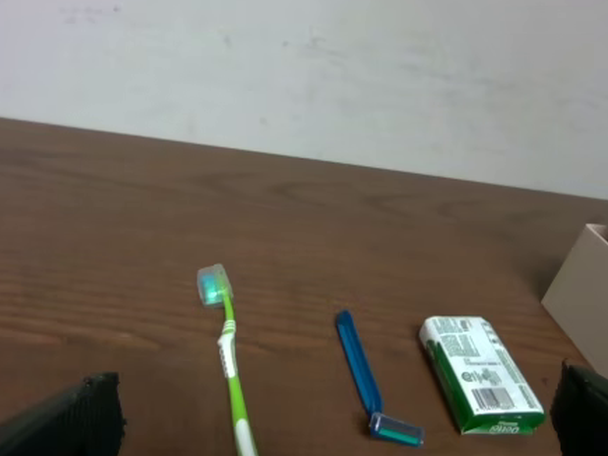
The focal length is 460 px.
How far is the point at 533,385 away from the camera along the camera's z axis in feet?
1.098

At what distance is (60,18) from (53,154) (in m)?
0.148

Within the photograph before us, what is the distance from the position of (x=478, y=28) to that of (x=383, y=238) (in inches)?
11.36

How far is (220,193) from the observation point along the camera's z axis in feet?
1.634

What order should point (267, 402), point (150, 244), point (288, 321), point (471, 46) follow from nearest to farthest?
point (267, 402) → point (288, 321) → point (150, 244) → point (471, 46)

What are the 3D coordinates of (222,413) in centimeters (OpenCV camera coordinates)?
(-4.8, 11.1, 27.4)

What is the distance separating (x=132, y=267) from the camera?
37.4 centimetres

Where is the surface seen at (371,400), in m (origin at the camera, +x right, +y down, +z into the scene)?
(0.044, 0.112, 0.290)

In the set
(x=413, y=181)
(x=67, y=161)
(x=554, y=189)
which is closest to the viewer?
(x=67, y=161)

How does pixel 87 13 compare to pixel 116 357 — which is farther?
pixel 87 13

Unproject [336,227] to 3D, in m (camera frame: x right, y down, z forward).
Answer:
(0.035, -0.001, 0.483)

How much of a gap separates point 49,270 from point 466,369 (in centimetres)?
31.4

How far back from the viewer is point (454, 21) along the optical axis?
1.747 ft

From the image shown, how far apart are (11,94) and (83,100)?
7.9 cm

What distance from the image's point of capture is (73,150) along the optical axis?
20.63 inches

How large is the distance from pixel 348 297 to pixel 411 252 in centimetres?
11.1

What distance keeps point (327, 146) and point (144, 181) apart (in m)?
0.241

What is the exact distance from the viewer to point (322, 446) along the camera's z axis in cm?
26.5

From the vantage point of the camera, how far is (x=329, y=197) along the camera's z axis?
1.757 feet

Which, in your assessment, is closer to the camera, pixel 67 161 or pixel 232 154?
pixel 67 161

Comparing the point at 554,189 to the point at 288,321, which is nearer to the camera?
the point at 288,321

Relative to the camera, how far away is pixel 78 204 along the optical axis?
437 millimetres

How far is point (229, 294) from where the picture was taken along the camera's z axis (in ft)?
1.142
